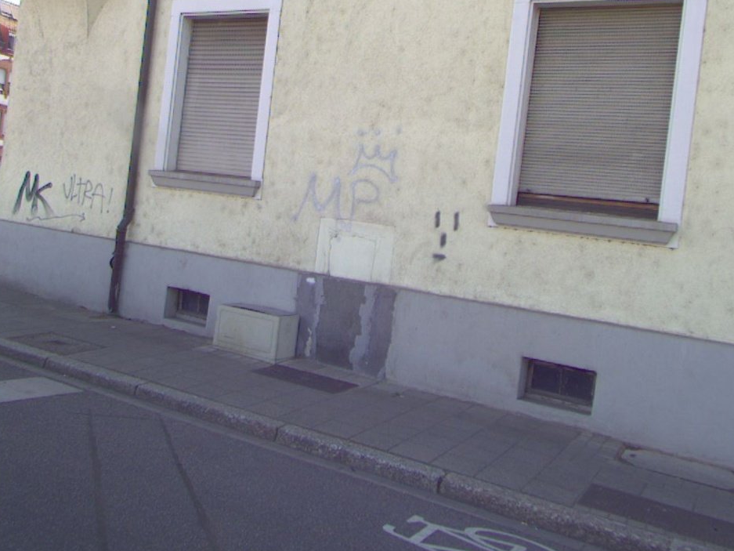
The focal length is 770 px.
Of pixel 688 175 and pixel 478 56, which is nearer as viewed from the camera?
pixel 688 175

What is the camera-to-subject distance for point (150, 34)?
8589 mm

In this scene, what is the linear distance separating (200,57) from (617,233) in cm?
496

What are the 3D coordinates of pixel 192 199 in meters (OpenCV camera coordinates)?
(-1.96, -0.81, 8.46)

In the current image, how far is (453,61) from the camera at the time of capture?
7.05 metres

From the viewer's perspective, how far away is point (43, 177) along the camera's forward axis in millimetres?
9537

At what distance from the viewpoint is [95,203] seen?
914 cm

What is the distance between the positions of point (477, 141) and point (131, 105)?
14.1ft

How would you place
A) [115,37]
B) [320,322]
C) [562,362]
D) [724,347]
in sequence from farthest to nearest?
1. [115,37]
2. [320,322]
3. [562,362]
4. [724,347]

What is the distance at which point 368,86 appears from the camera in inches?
294

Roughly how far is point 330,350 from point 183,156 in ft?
9.56

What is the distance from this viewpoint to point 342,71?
758 cm

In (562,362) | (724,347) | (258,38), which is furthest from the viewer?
(258,38)

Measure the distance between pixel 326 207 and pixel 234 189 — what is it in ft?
3.61

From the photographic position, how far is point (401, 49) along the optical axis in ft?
23.9

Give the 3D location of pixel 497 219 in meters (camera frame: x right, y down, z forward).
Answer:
(1.12, -0.47, 6.83)

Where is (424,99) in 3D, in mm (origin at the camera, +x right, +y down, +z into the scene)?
(530, -1584, 7191)

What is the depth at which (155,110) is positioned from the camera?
872 cm

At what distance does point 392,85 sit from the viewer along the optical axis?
734cm

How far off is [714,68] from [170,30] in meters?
5.61

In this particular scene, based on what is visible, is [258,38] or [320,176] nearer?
[320,176]

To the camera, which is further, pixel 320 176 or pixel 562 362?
pixel 320 176

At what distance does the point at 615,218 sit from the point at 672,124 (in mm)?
833
